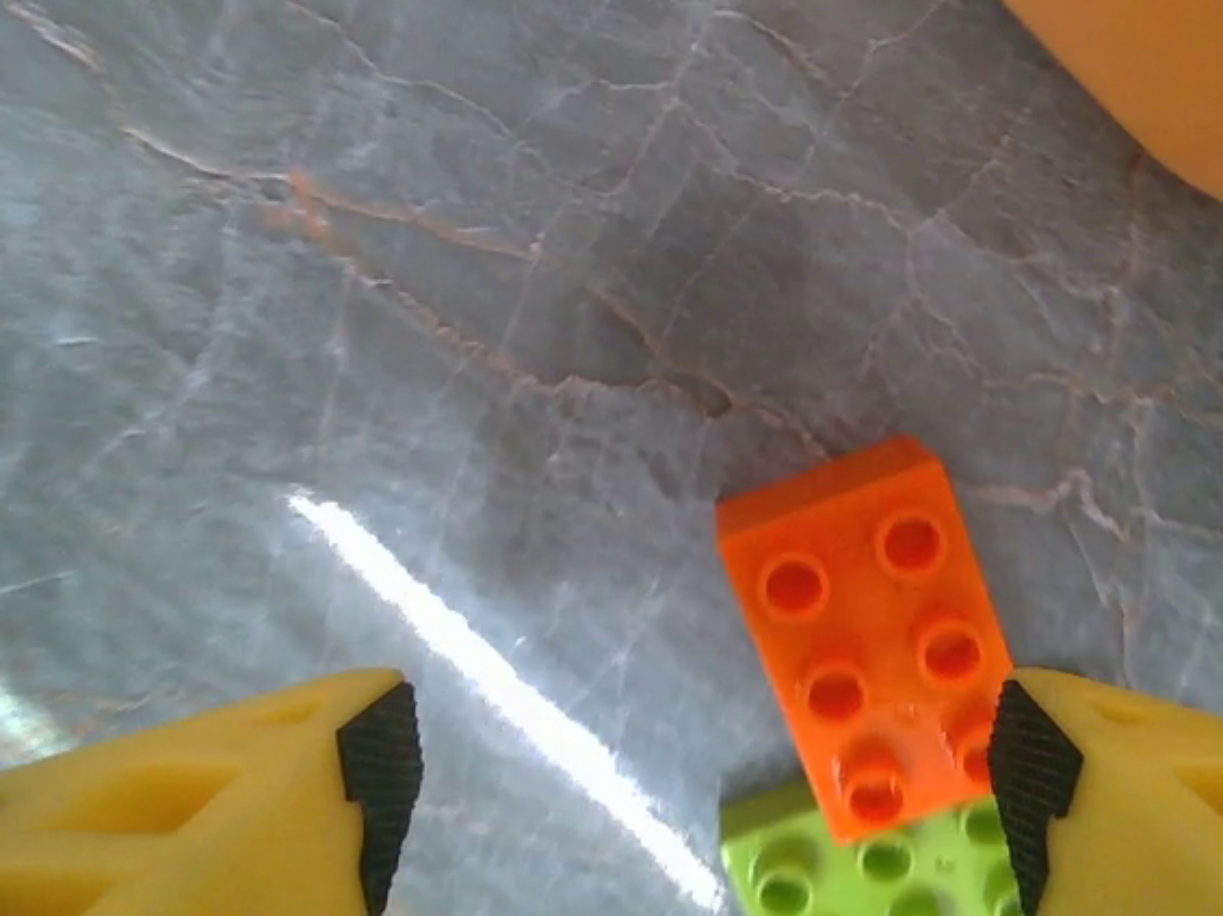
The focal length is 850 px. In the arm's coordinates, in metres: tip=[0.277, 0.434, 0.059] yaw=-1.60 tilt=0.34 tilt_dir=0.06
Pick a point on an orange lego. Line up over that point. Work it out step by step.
Orange lego: at (858, 585)
Spot straight below the gripper: (711, 586)
Error right in the image ≈ 0.021 m
Error up in the image ≈ 0.008 m
Image right, in the arm's axes = (cos(yaw), sin(yaw)) = (cos(-1.60), sin(-1.60)) = (-0.029, -1.000)
Image up, in the arm's axes = (-sin(yaw), cos(yaw)) = (1.000, -0.029)
Move = error right · image right + error up · image up = 0.021 · (-0.029, -1.000) + 0.008 · (1.000, -0.029) = (0.007, -0.021) m
Goal = tip + move = (0.277, 0.434) + (0.007, -0.021) = (0.284, 0.413) m
Distance to move = √(0.007² + (-0.021)²) = 0.022 m
Lined up before moving (within 0.02 m)? 0.022 ≥ 0.02, so no
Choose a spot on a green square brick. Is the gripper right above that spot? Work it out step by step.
Green square brick: at (944, 862)
Spot straight below the gripper: (711, 586)
Error right in the image ≈ 0.036 m
Error up in the image ≈ -0.040 m
Image right, in the arm's axes = (cos(yaw), sin(yaw)) = (cos(-1.60), sin(-1.60)) = (-0.029, -1.000)
Image up, in the arm's axes = (-sin(yaw), cos(yaw)) = (1.000, -0.029)
Move = error right · image right + error up · image up = 0.036 · (-0.029, -1.000) + (-0.040) · (1.000, -0.029) = (-0.041, -0.035) m
Goal = tip + move = (0.277, 0.434) + (-0.041, -0.035) = (0.236, 0.399) m
Distance to move = √((-0.041)² + (-0.035)²) = 0.054 m
Lined up (within 0.02 m)? 0.054 ≥ 0.02, so no
